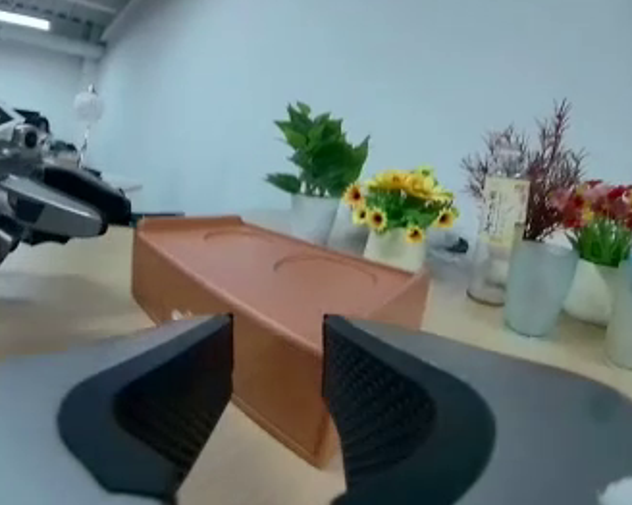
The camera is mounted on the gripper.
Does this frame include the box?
yes
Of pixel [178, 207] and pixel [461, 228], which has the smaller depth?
Pretty sure it's pixel [461, 228].
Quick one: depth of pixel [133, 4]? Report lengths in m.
Looks like 2.221 metres.
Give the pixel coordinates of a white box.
This image doesn't seem to have a white box in it.
